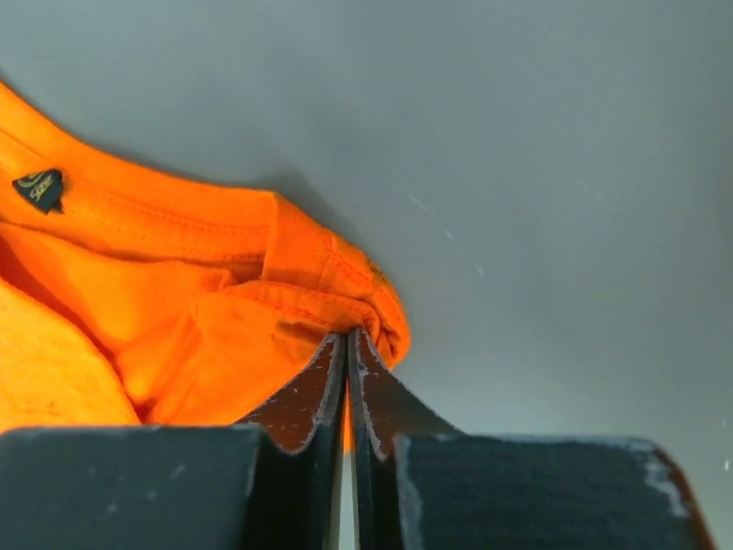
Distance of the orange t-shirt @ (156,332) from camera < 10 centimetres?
No
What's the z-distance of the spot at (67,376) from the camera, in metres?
Somewhere near 0.155 metres.
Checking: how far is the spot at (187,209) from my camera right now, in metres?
I'd estimate 0.145 metres.
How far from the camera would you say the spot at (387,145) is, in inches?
Roughly 5.6 inches from the viewpoint.
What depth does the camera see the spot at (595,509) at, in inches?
The camera is 1.2 inches from the spot at (595,509).
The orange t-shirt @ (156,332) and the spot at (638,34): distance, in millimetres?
About 168 millimetres.
